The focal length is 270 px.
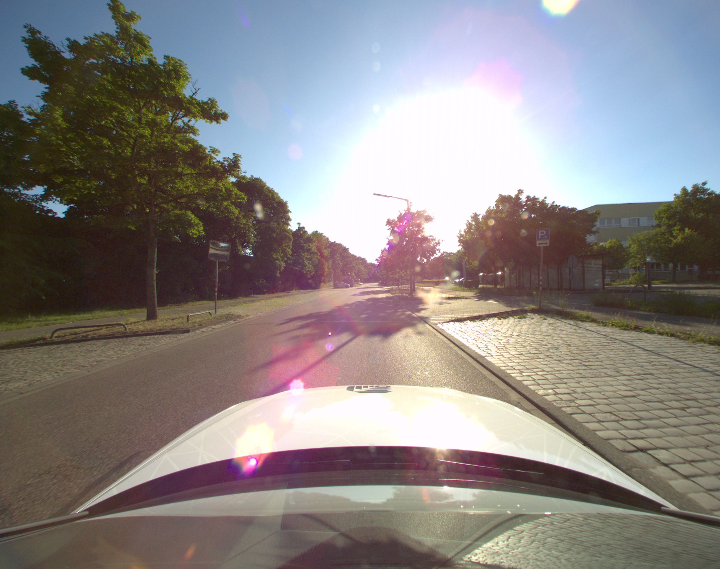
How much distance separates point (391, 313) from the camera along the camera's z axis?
12.5 meters

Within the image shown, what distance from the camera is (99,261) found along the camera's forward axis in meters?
14.9

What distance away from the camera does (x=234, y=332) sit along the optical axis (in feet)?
28.8

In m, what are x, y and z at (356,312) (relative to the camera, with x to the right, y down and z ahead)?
(-0.41, 1.42, 12.98)

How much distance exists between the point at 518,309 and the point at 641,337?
4551 mm

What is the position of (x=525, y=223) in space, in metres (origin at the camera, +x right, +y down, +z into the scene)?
(13.75, -5.03, 23.06)

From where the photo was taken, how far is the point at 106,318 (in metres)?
12.7

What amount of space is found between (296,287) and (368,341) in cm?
4398

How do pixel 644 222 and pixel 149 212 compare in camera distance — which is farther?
pixel 644 222

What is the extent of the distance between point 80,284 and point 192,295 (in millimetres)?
6378

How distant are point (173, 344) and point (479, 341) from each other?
8.16m

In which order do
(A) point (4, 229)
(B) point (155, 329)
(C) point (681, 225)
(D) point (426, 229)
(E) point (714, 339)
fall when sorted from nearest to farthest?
(E) point (714, 339)
(B) point (155, 329)
(A) point (4, 229)
(D) point (426, 229)
(C) point (681, 225)

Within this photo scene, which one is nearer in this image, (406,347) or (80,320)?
(406,347)

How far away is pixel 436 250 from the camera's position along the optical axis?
31042 mm

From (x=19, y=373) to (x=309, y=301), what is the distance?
17.6 meters

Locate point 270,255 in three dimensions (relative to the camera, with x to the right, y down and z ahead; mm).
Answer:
(-10496, -3071, 30096)

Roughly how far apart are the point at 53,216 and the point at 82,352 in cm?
1355

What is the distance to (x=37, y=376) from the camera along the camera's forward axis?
4.94 metres

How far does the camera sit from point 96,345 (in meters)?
7.13

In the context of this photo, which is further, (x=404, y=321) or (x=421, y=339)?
(x=404, y=321)

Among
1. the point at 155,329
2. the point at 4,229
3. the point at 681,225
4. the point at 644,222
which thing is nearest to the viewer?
the point at 155,329

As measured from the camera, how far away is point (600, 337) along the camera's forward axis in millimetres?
6154

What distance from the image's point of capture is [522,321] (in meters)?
8.88
